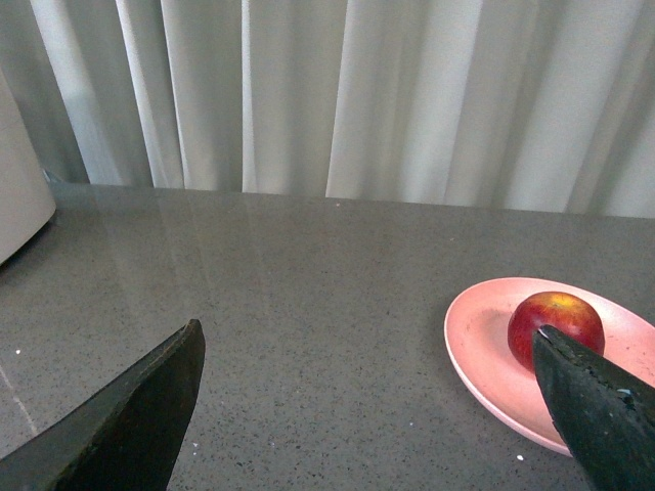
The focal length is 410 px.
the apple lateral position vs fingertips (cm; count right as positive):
20.6
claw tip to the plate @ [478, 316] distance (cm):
39.4
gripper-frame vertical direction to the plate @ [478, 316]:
down
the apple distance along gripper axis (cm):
20.9
